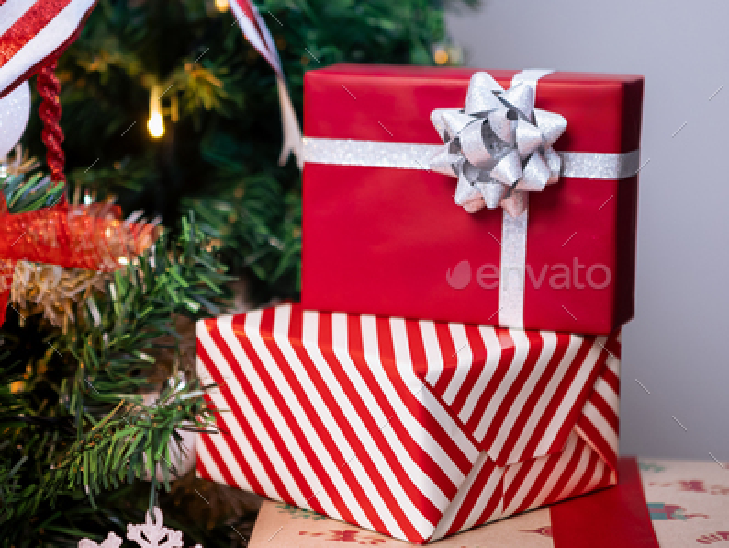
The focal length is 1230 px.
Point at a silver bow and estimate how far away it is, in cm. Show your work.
Pixel: (498, 146)
Opposite edges: (493, 78), (498, 206)
Span in the image = sqrt((498 - 493)^2 + (206 - 78)^2) = 128 px
Actual span ≈ 8.0 cm
Distance = focal length * actual span / span in the image = 1230 * 8.0 / 128 = 76.9 cm
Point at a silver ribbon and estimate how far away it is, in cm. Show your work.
Pixel: (489, 166)
Opposite edges: (305, 140), (636, 173)
Span in the image = sqrt((636 - 305)^2 + (173 - 140)^2) = 333 px
Actual span ≈ 20.7 cm
Distance = focal length * actual span / span in the image = 1230 * 20.7 / 333 = 76.5 cm
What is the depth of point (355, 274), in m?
0.84
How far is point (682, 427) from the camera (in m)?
1.05
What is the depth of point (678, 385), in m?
1.04
